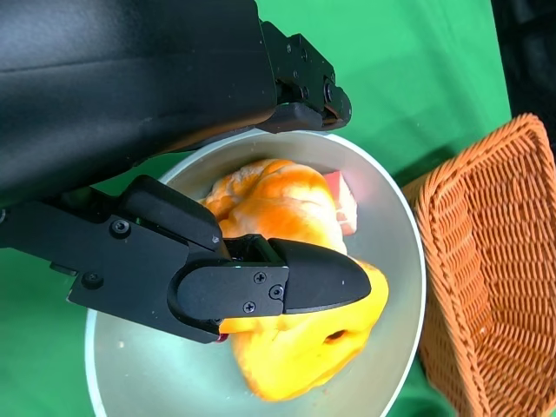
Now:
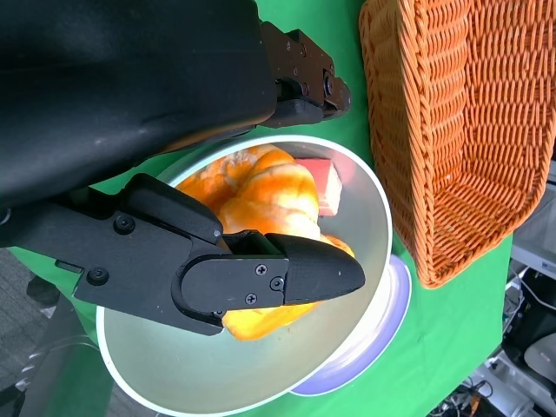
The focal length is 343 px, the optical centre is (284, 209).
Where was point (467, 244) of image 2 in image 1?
[525, 407]
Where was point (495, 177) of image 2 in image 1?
[529, 326]
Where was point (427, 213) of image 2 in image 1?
[479, 393]
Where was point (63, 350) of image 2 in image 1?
out of view
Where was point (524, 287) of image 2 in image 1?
out of view
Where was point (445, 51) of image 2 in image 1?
[453, 226]
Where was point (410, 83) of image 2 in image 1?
[439, 288]
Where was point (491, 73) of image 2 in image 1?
[497, 237]
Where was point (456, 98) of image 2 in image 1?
[472, 260]
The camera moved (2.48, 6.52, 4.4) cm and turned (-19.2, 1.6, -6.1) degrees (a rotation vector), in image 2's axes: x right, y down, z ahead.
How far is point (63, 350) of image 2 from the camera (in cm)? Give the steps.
In image 1: out of view, so can't triangulate
Depth: about 43.3 cm
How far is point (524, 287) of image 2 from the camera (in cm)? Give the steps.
In image 1: out of view, so can't triangulate
Depth: about 151.7 cm
